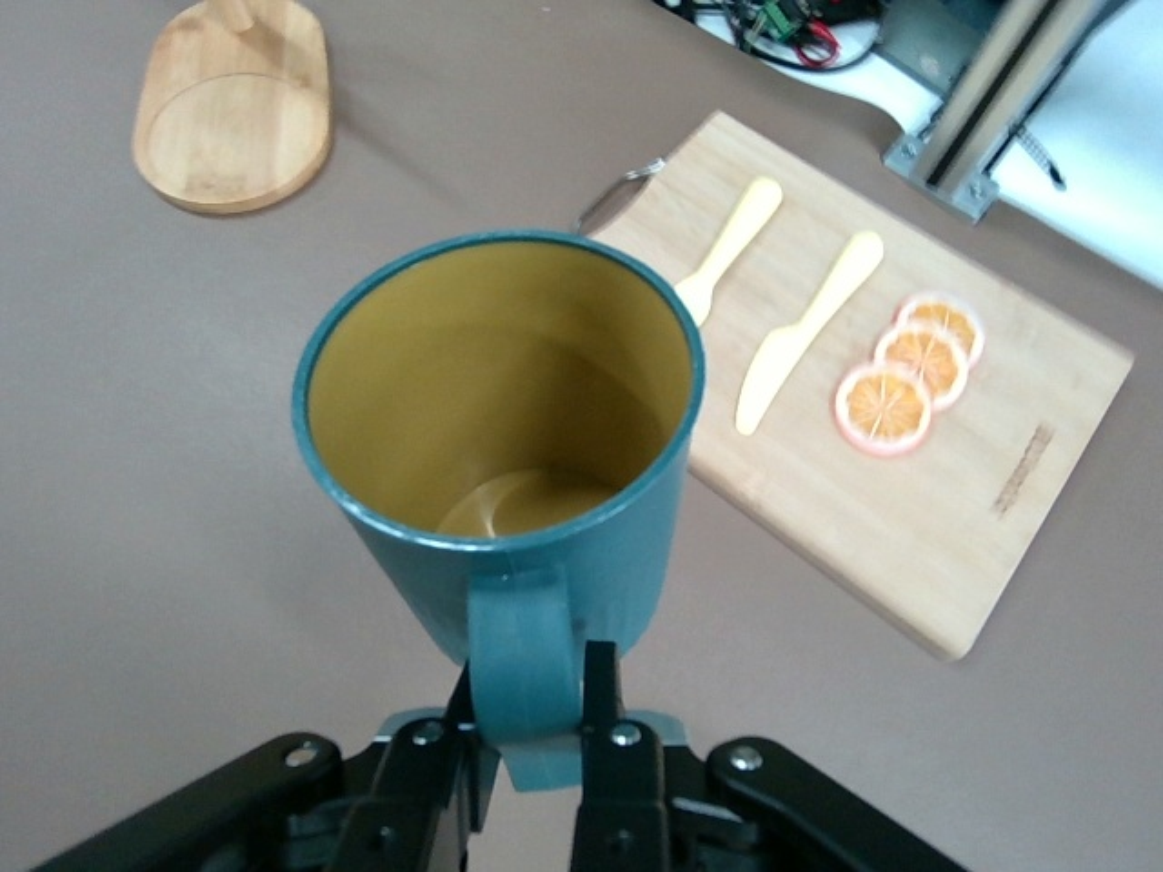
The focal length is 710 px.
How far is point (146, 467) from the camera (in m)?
0.42
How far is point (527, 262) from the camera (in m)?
0.15
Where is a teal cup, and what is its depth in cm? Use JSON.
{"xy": [498, 391], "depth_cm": 18.3}
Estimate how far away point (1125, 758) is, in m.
0.37
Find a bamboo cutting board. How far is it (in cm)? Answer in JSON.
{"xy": [927, 531], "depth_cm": 40.3}
